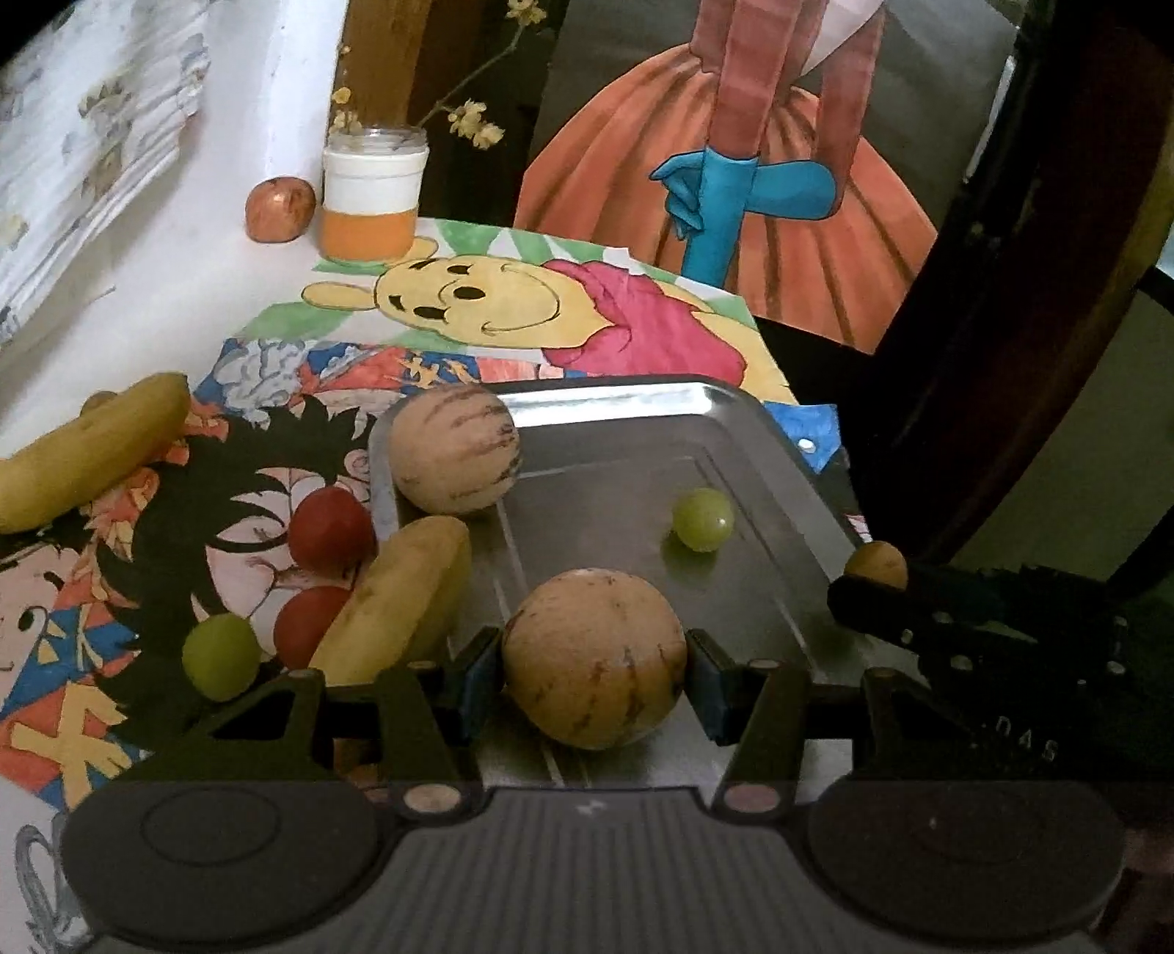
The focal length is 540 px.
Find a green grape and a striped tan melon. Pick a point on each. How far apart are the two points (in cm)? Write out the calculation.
Green grape: pixel (703, 520), depth: about 21.7 cm
Striped tan melon: pixel (595, 657), depth: about 12.5 cm
Offset across the image: about 5.3 cm
Depth offset = 21.7 - 12.5 = 9.2 cm
Distance = sqrt(offset across the image^2 + depth offset^2) = sqrt(5.3^2 + 9.2^2) = 10.6 cm
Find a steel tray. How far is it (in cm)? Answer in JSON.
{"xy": [778, 470], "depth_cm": 26.4}
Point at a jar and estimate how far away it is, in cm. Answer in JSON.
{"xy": [375, 195], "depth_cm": 33.3}
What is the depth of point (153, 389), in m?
0.184
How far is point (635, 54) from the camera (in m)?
0.485
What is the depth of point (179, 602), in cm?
15.2
